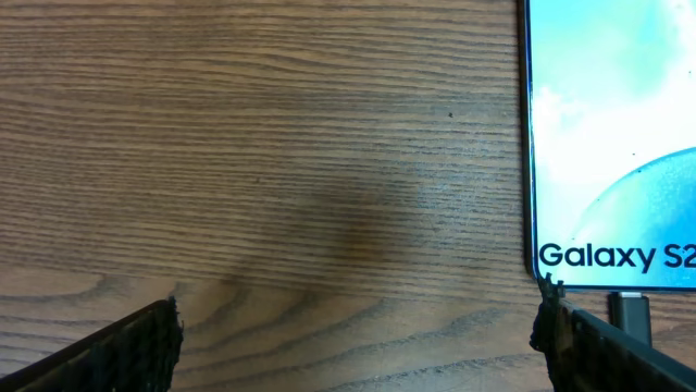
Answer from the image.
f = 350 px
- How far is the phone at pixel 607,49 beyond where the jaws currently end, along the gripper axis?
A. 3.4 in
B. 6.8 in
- A. 3.4 in
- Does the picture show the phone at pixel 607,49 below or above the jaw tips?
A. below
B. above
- B. above
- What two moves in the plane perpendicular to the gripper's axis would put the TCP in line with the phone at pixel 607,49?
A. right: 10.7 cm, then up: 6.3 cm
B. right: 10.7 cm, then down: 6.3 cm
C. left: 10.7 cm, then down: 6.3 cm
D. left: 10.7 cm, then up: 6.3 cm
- A. right: 10.7 cm, then up: 6.3 cm
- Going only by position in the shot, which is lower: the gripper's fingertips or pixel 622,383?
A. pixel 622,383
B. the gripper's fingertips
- A. pixel 622,383
